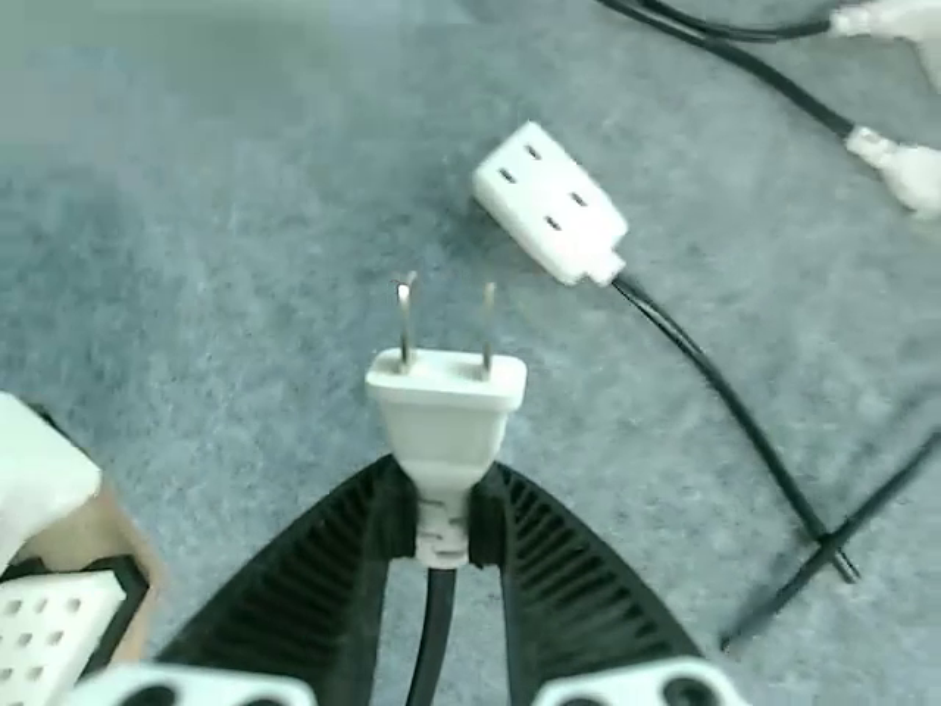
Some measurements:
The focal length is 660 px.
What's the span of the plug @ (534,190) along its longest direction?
The longest side of the plug @ (534,190) is approximately 0.058 metres.

